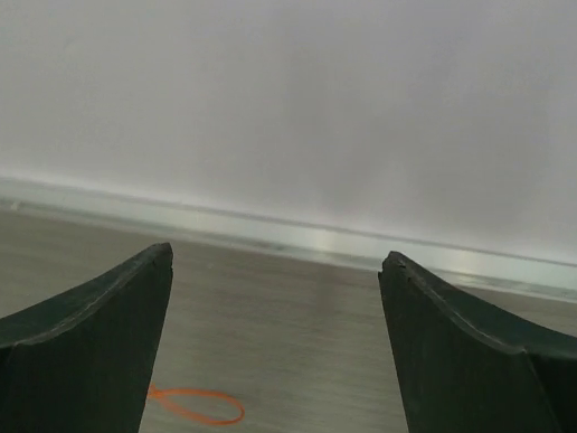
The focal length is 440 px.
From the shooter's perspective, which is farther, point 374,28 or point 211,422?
point 211,422

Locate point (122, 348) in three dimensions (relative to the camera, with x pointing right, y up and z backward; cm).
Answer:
(-4.0, -3.2, -10.5)

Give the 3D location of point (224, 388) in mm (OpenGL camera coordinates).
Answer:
(-55, -146, -373)

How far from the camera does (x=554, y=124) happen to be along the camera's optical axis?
0.292 metres

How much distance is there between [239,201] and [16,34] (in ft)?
0.755

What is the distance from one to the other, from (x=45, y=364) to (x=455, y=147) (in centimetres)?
31.0

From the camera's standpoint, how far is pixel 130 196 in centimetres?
45.8

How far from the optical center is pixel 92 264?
43.4 cm

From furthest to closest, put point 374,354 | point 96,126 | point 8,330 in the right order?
1. point 96,126
2. point 374,354
3. point 8,330

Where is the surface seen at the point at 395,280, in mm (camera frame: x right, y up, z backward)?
(32, -19, -132)

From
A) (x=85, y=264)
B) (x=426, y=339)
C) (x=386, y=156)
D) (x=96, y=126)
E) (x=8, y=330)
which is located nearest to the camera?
(x=8, y=330)

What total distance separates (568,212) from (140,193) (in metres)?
0.392

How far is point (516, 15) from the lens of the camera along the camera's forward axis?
0.810 feet

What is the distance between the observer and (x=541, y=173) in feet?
1.063

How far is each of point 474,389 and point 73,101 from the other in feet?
1.285

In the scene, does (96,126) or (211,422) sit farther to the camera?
(96,126)

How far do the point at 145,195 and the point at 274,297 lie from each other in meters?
0.175

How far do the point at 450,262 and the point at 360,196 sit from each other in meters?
0.099

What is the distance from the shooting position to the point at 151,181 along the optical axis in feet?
1.433

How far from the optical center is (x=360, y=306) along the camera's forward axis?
0.385 meters

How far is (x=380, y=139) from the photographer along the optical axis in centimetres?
33.3

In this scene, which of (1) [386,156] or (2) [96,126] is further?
(2) [96,126]

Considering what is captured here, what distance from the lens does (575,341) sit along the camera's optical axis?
0.076 metres
